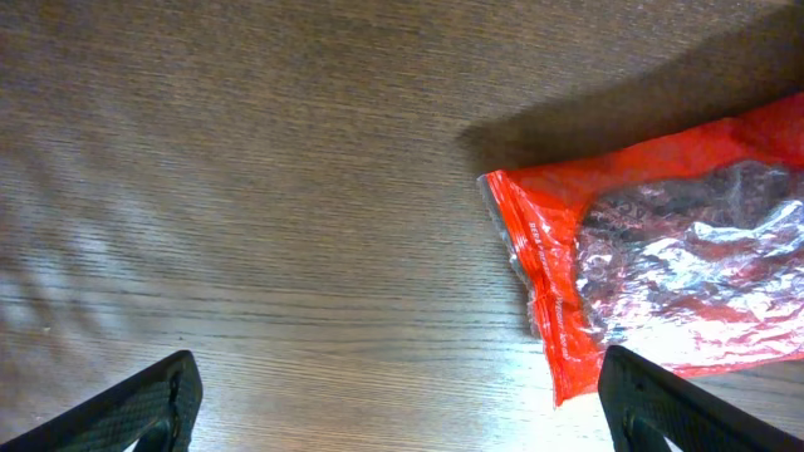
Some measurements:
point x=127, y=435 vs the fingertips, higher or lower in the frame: lower
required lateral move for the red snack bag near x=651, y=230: right
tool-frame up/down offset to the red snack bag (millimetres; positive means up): +15
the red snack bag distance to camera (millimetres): 126
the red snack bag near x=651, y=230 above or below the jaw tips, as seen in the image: above
